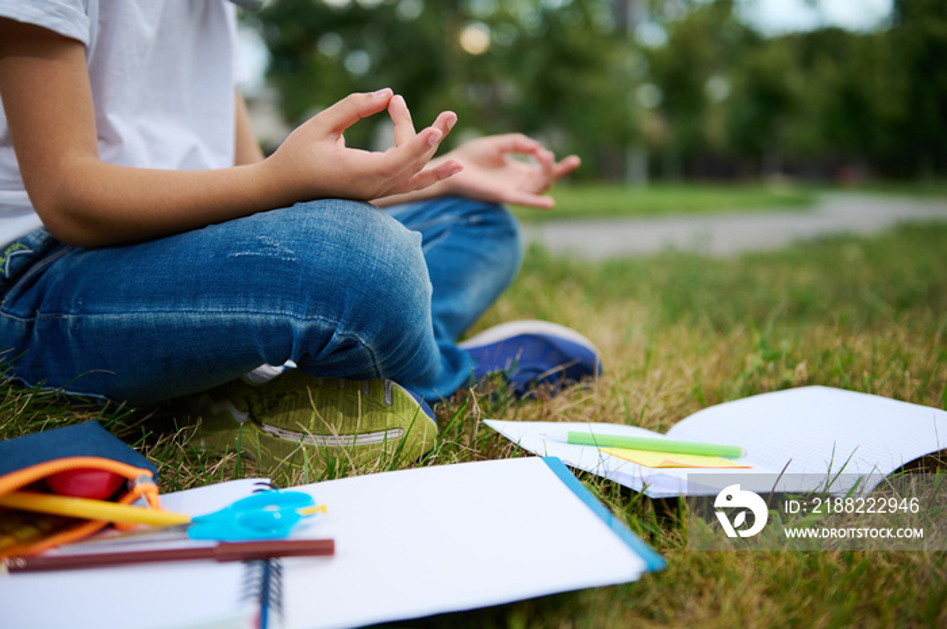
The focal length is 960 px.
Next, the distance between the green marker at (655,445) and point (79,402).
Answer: 45.4 cm
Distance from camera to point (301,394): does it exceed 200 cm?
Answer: nope
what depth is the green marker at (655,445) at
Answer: 71.8 cm
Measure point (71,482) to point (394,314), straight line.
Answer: 23.9 cm
